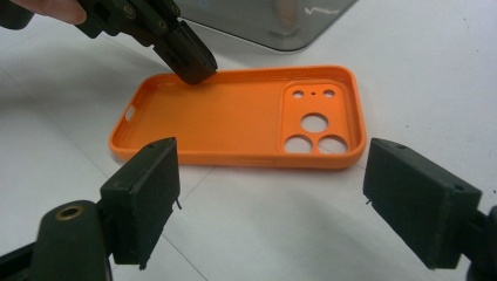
The span of the orange phone case along its longest direction is 15.5 centimetres.
The orange phone case has a depth from the camera of 16.8 centimetres.
